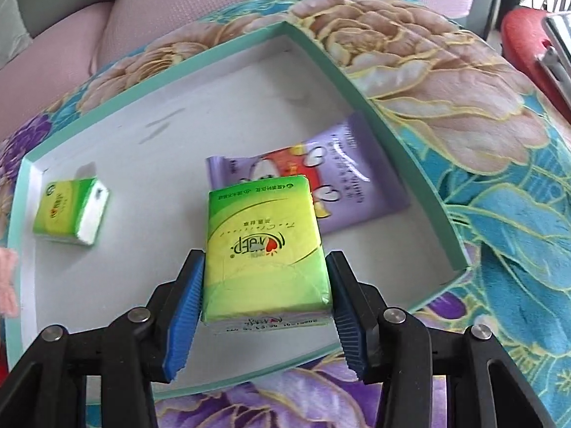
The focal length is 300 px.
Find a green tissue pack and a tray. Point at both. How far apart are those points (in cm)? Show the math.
Green tissue pack: at (266, 278), depth ~ 10.4 cm
Tray: at (264, 91), depth ~ 23.7 cm
Offset across the image ~ 10.5 cm
Depth offset = 23.7 - 10.4 = 13.3 cm
Distance = sqrt(offset across the image**2 + depth offset**2) = sqrt(10.5**2 + 13.3**2) = 16.9 cm
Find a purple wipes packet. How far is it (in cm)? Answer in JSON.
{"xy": [354, 184], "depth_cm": 15.7}
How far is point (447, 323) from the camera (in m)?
0.122
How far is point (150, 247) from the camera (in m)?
0.187
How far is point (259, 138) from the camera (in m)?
0.212
